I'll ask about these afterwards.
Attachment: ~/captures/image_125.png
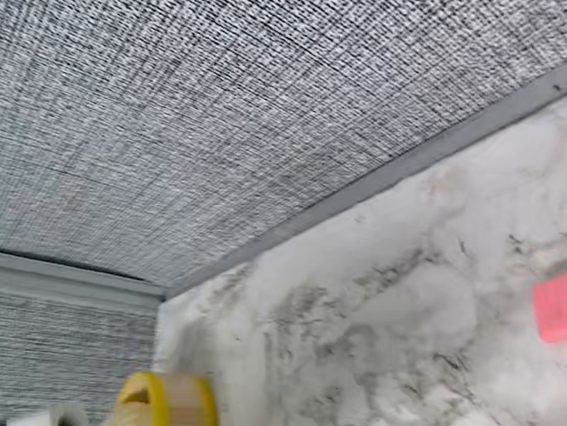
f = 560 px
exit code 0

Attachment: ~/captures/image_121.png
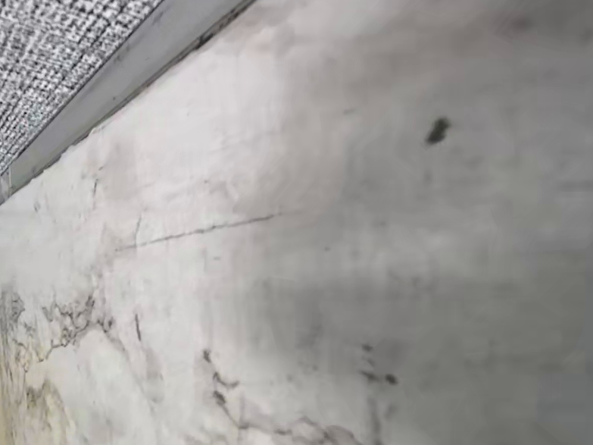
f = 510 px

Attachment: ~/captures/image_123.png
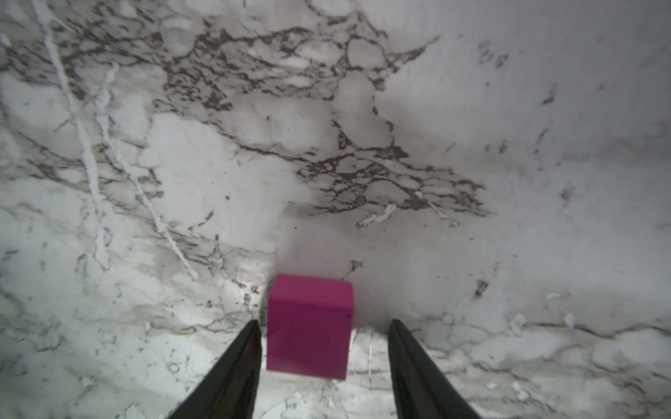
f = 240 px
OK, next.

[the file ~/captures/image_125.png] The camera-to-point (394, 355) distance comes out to 39.1 centimeters.
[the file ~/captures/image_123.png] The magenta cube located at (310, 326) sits 8.3 centimeters from the camera.
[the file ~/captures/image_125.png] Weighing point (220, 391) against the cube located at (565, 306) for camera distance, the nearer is the cube located at (565, 306).
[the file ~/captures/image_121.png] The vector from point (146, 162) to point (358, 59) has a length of 8.1 centimeters.
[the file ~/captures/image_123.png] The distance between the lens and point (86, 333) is 10.8 centimeters.
